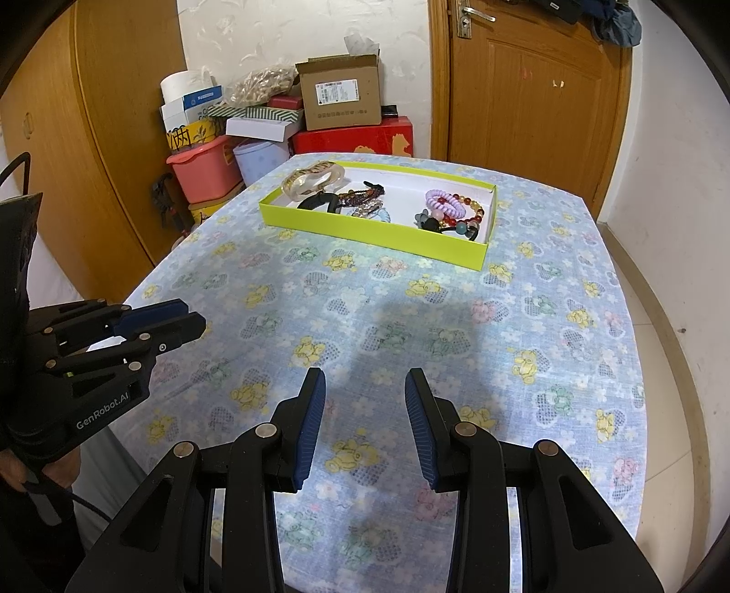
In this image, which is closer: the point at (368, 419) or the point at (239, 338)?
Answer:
point at (368, 419)
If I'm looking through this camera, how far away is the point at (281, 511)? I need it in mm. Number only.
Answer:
135
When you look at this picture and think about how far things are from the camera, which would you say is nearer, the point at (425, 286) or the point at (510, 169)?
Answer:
point at (425, 286)
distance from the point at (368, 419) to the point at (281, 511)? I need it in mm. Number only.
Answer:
86
